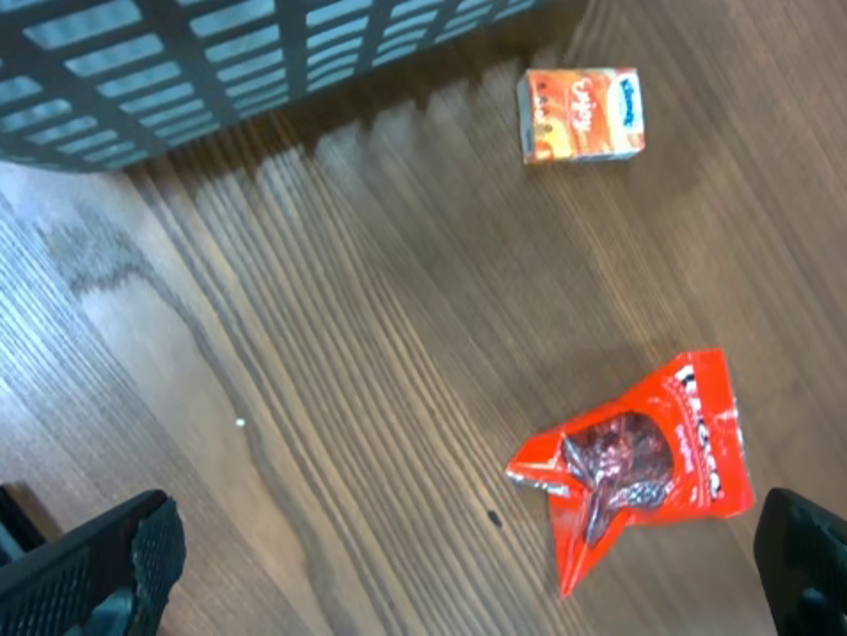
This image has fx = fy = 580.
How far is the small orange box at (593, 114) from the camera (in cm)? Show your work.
Physical size ~ 7.7 cm
Edge pixels: (520, 117), (642, 112)
Size in pixels = sqrt((642 - 520)**2 + (117 - 112)**2) = 122 px
Depth = focal length * physical size / size in pixels = 580 * 7.7 / 122 = 36.6 cm
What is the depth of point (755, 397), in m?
0.408
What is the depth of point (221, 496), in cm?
33.1
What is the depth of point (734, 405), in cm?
37.9
